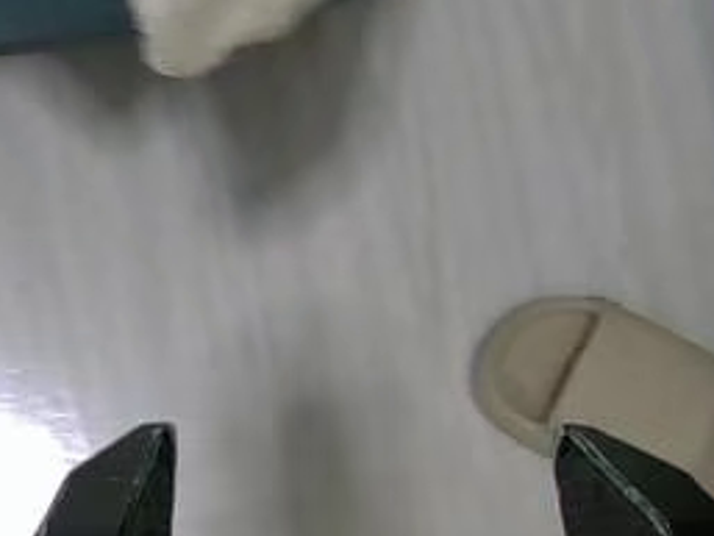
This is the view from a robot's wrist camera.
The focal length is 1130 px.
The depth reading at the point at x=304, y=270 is 74.1 centimetres.
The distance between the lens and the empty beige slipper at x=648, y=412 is 72.9 centimetres.
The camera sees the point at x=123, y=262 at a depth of 71.6 centimetres.
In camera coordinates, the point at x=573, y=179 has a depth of 79.6 centimetres.
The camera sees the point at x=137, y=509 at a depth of 9.0 centimetres.
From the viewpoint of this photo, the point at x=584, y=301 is 76.6 centimetres away.
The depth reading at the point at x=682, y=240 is 80.7 centimetres.
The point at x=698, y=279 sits 80.5 centimetres from the camera.
